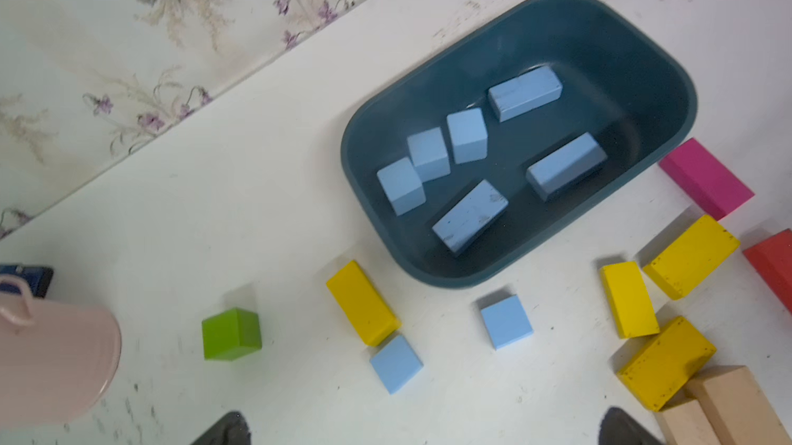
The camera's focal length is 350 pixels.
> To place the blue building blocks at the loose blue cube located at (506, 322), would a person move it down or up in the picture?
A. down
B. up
A
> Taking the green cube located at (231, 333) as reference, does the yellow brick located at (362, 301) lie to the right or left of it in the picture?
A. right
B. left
A
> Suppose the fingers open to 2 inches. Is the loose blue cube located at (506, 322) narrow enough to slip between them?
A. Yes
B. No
A
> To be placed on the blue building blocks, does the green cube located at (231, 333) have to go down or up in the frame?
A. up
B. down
A
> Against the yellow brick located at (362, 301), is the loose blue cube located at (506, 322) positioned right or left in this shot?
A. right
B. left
A
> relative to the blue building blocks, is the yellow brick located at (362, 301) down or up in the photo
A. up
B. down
B
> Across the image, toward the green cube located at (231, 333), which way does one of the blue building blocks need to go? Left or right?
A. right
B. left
B
